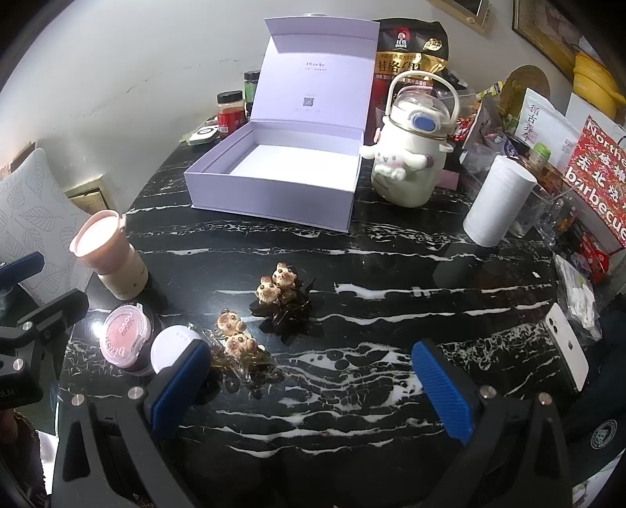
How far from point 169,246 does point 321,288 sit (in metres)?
0.20

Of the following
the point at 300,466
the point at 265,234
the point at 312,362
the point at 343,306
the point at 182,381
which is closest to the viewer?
the point at 182,381

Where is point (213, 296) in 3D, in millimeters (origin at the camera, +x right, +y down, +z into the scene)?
(-99, 27, 227)

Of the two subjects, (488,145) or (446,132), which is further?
(488,145)

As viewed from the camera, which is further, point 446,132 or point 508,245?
point 508,245

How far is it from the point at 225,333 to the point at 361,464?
5.82 inches

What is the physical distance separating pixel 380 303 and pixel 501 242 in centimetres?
27.2

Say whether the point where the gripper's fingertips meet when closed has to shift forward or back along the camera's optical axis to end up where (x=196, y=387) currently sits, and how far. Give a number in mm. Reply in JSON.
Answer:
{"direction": "back", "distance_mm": 41}

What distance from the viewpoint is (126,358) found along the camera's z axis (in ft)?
0.46

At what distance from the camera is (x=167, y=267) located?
0.25 m

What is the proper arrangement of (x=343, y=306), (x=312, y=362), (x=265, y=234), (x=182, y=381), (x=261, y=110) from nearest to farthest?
1. (x=182, y=381)
2. (x=312, y=362)
3. (x=343, y=306)
4. (x=265, y=234)
5. (x=261, y=110)

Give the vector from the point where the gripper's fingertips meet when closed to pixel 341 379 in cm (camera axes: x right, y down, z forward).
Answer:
(2.4, 5.4, 5.5)

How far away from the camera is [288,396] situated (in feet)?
0.57

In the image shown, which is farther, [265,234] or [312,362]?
[265,234]

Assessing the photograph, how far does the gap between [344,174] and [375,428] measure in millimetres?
357

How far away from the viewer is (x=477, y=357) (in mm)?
193

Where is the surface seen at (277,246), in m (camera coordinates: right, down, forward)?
(-0.038, -0.027, 0.272)

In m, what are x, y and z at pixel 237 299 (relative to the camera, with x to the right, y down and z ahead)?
(-0.072, 0.029, 0.227)

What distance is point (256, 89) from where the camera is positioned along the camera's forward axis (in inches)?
14.66

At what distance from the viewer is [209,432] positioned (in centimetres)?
14.8

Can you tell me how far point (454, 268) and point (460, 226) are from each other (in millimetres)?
102

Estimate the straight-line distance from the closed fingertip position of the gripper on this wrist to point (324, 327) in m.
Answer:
0.09

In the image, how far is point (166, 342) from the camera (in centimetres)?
15.8

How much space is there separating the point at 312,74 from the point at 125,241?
0.43 metres

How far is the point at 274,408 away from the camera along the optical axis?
0.17m

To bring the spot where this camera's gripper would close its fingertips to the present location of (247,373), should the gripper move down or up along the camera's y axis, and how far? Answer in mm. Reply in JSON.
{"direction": "down", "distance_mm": 43}

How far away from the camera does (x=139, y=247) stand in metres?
0.26
